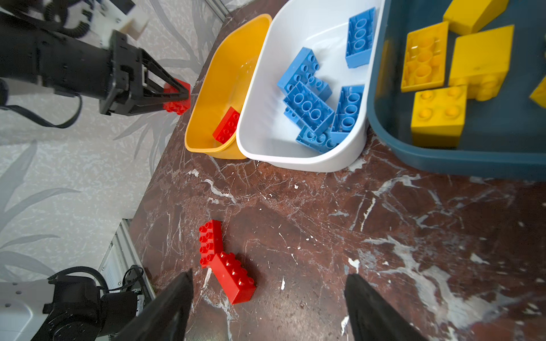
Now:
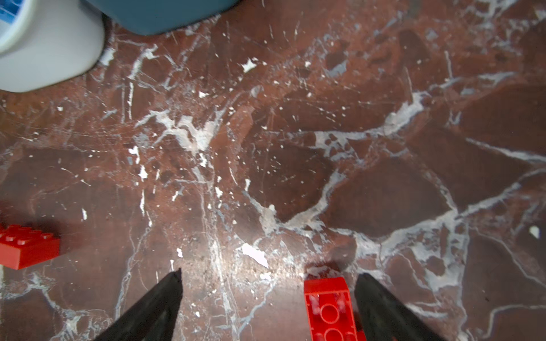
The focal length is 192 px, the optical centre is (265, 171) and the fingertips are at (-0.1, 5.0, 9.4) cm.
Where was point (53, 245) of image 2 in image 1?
[251, 292]
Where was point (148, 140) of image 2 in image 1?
[375, 264]
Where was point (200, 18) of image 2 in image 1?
[505, 177]
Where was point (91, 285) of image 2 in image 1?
out of view
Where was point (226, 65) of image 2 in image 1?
[536, 243]
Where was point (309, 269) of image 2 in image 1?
out of view
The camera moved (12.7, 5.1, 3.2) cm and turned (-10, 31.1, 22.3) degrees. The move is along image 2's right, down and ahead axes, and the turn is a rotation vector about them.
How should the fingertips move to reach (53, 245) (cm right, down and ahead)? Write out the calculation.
Match in image 1: (251, 292)
Lens distortion: small
Corrected for the turn = (251, 292) rotated by (10, -31.1, -22.3) degrees = (188, 278)
Disparity in x = 188 − 53 = 135 px
Pixels from centre = 188 − 265 = -77 px
Depth = (focal length × move right − pixels from centre × move ahead) ÷ disparity = (192 × 12.7 − (-77) × 3.2) ÷ 135 = (2438.4 − (-246.4)) ÷ 135 = 2684.8 ÷ 135 = 19.9 cm
Right of the camera ≈ -22.1 cm
Down from the camera ≈ 7.2 cm
Offset = (right, down, depth) − fingertips = (-22.1, 7.2, 19.9) − (-0.1, 5.0, 9.4) = (-22.0, 2.2, 10.5) cm
Would the fingertips close on that exact spot? no
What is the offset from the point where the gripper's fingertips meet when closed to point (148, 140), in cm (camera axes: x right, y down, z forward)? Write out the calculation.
Match in image 1: (375, 264)
Lens distortion: small
Corrected for the turn = (375, 264) rotated by (10, -31.1, -22.3) degrees = (276, 194)
Disparity in x = 276 − 148 = 128 px
Pixels from centre = 276 − 265 = 11 px
Depth = (focal length × move right − pixels from centre × move ahead) ÷ disparity = (192 × 12.7 − 11 × 3.2) ÷ 128 = (2438.4 − 35.2) ÷ 128 = 2403.2 ÷ 128 = 18.8 cm
Right of the camera = (x − centre x) × depth ÷ focal length = (148 − 265) × 18.8 ÷ 192 = -11.5 cm
Down from the camera = (y − centre y) × depth ÷ focal length = (140 − 171) × 18.8 ÷ 192 = -3.0 cm
Offset = (right, down, depth) − fingertips = (-11.5, -3.0, 18.8) − (-0.1, 5.0, 9.4) = (-11.4, -8.0, 9.4) cm
Would the fingertips close on that exact spot? no
